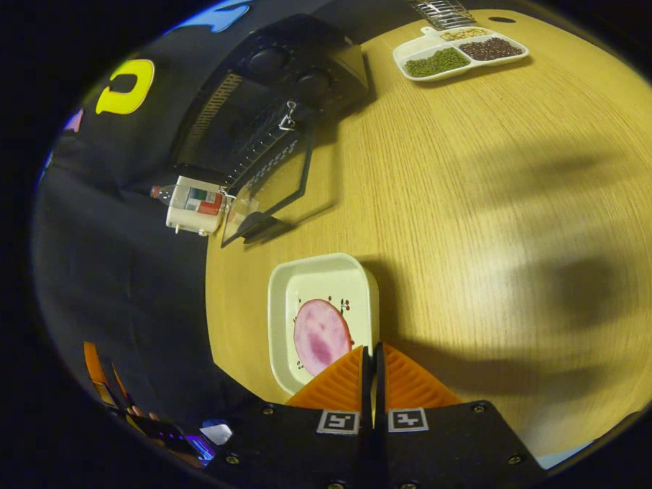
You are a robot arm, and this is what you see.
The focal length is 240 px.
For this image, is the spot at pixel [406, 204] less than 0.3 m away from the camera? Yes
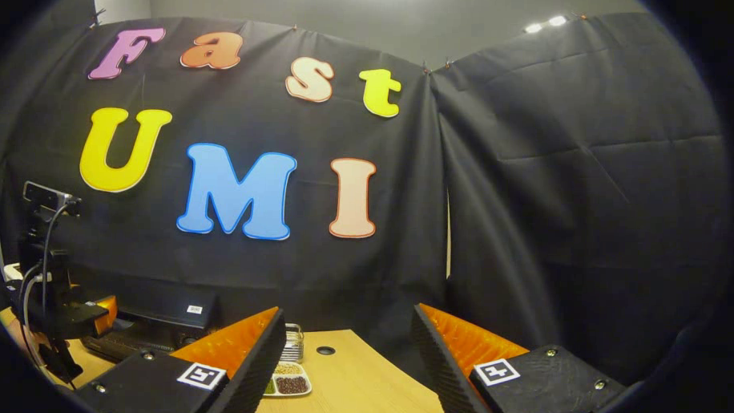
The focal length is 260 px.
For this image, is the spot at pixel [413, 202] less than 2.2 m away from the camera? Yes
